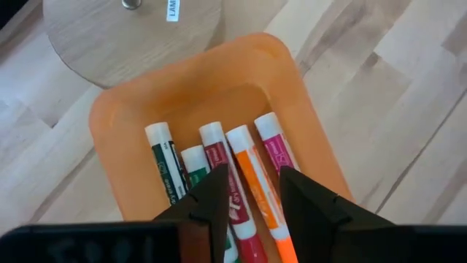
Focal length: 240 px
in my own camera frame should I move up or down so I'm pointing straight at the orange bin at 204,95 up
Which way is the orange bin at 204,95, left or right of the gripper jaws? left
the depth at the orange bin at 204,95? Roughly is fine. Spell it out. twenty-one centimetres
